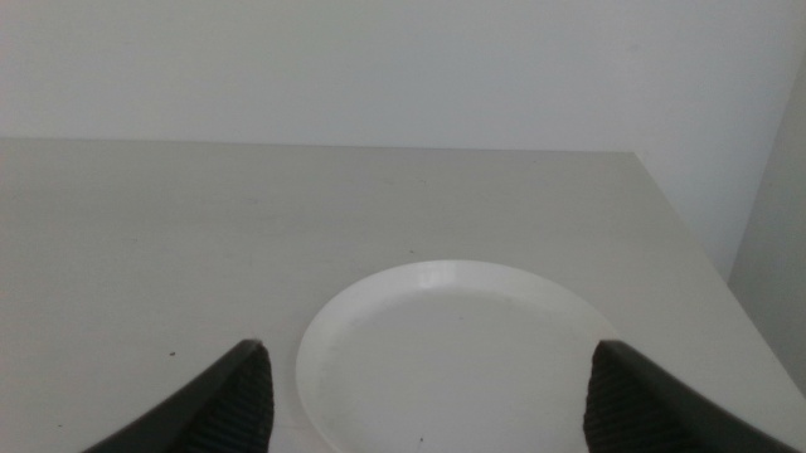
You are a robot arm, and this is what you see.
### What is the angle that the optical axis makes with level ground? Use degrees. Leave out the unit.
29

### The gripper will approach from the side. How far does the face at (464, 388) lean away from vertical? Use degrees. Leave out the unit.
89

